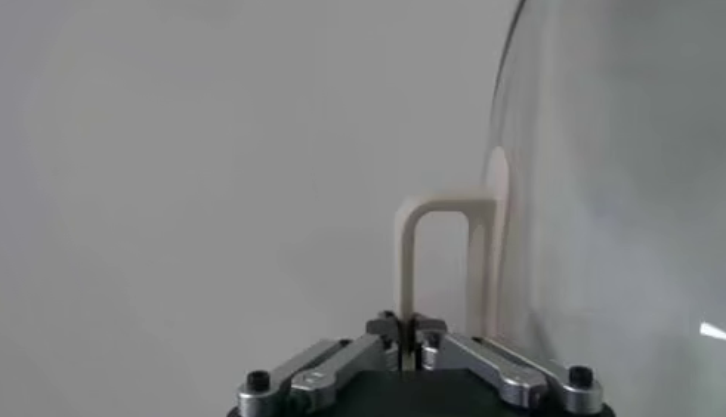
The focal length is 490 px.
depth of the spot at pixel column 198, row 241
Use a full sentence. -> The spot at pixel column 198, row 241 sits 48 cm from the camera.
Looking at this photo, what's the depth of the spot at pixel column 216, row 256? Use a full sentence. -> The camera is separated from the spot at pixel column 216, row 256 by 48 cm.
Give the depth of the spot at pixel column 255, row 309 relative to the camera. Use a full sentence. -> Measured from the camera, the spot at pixel column 255, row 309 is 49 cm away.
Give me the range from the camera to the spot at pixel column 263, row 169. Use a full sentence. -> From where the picture was taken, the spot at pixel column 263, row 169 is about 47 cm away.
